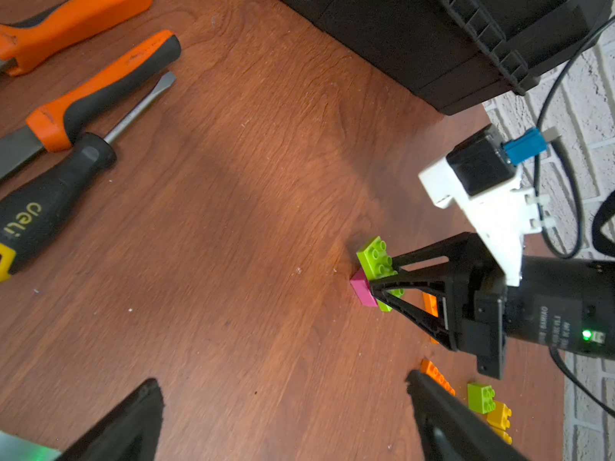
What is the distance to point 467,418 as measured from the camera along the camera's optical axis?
71mm

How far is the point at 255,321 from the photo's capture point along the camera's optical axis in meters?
0.205

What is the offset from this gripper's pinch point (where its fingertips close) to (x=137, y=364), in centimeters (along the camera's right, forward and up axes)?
(-10.1, 6.1, -2.7)

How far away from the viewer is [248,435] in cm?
19.1

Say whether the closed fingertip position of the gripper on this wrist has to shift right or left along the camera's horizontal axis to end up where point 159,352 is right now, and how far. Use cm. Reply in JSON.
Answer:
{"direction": "left", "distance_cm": 9.1}

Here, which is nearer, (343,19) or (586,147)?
(343,19)

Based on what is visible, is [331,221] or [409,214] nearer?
[331,221]

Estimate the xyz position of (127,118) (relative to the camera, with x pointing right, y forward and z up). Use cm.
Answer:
(-11.5, 15.8, 6.6)

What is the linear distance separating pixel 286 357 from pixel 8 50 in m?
0.250

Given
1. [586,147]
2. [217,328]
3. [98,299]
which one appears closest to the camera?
[98,299]

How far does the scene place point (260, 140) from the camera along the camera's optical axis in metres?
0.229

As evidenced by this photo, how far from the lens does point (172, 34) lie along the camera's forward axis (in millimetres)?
171

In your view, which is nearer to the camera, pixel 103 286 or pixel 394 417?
pixel 103 286

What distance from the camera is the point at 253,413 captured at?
7.69 inches

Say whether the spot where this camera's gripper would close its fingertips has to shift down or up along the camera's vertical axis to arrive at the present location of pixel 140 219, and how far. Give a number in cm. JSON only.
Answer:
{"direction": "up", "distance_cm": 6.0}

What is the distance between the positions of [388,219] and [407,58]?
187mm

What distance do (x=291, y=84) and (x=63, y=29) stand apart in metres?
0.174

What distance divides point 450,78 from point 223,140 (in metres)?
0.324

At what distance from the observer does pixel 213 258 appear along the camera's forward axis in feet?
0.627

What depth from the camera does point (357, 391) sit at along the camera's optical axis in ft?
0.855

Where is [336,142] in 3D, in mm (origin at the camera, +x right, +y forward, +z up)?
(30, 289, 90)

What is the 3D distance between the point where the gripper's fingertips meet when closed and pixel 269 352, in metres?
0.126

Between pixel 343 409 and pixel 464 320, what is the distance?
0.447 feet

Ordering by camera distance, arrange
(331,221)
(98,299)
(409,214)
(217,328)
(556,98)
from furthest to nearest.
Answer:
(556,98), (409,214), (331,221), (217,328), (98,299)

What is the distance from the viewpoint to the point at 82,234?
0.477 feet

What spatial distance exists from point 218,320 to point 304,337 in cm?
8.2

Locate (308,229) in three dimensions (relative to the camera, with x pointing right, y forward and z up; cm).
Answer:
(0.0, 24.9, 0.0)
